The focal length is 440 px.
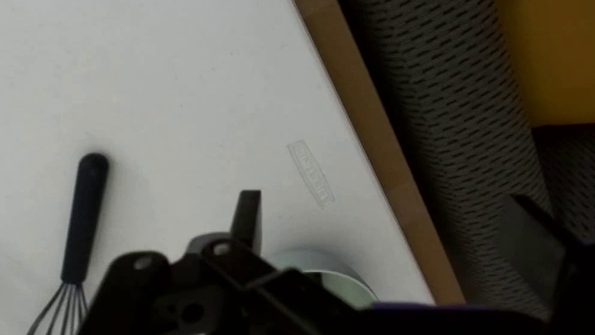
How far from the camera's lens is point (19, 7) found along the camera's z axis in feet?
1.100

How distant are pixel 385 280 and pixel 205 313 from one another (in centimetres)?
38.8

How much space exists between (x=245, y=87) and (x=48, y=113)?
16.2cm

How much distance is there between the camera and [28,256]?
0.414 m

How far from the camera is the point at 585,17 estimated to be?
489 millimetres

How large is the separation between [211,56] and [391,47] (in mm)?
198

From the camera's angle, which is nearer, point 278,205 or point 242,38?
point 242,38

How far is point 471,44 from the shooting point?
44.9 cm

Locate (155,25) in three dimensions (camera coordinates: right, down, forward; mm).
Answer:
(-114, -114, 353)

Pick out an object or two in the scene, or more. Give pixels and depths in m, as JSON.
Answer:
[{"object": "yellow cushion", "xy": [591, 36], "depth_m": 0.497}, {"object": "dark sofa", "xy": [447, 108], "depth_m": 0.474}]

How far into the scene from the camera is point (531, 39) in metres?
0.508

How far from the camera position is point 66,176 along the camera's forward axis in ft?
1.275

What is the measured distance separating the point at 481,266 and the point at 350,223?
23.2cm

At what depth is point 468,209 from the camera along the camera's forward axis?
531 mm

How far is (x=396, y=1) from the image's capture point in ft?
1.410

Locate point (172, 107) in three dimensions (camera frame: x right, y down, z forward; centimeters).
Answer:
(-10.7, -5.1, 37.8)

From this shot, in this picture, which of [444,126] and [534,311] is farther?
[534,311]

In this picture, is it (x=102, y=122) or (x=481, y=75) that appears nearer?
(x=102, y=122)
